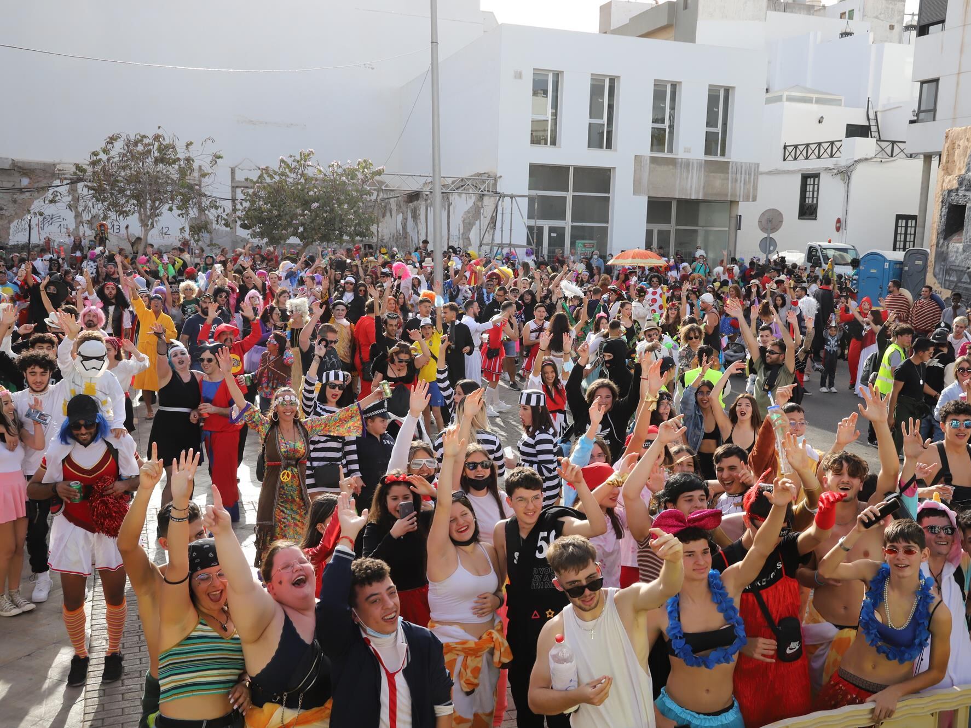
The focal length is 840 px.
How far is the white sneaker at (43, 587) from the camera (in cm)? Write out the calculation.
Edge pixels: (43, 571), (40, 603)
True span parallel to the image plane ≈ 23.3 cm
Span in pixels = √((43 - 40)² + (603 - 571)²) = 32 px
Distance = focal length × true span / span in pixels = 840 × 23.3 / 32 = 611.6 cm
